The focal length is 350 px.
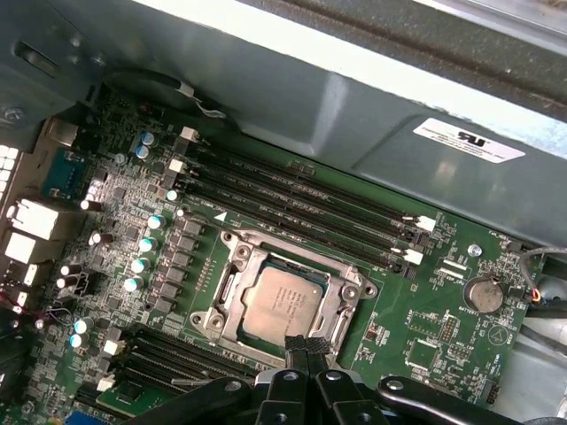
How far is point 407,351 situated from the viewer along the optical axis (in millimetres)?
217

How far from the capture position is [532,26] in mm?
237

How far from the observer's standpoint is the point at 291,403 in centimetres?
9.1

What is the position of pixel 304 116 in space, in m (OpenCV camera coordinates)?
(0.009, -0.044, 0.152)

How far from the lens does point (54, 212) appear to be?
194 millimetres

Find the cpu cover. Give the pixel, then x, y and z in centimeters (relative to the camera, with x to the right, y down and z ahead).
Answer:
(342, 292), at (3.6, 4.6, 21.2)

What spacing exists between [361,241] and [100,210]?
0.166m

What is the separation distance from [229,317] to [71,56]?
15.8 centimetres

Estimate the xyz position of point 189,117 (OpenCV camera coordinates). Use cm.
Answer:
(-5.9, -6.3, 22.0)

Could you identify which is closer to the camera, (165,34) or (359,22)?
(359,22)

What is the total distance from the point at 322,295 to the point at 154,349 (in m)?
0.109

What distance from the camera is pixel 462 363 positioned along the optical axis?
216mm

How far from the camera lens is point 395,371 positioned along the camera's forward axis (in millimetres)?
219

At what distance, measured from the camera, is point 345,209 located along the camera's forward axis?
8.54 inches

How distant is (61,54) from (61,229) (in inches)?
3.92

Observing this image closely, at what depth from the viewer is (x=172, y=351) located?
217 millimetres

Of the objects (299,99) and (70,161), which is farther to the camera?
(70,161)

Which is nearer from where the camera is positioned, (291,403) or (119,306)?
(291,403)
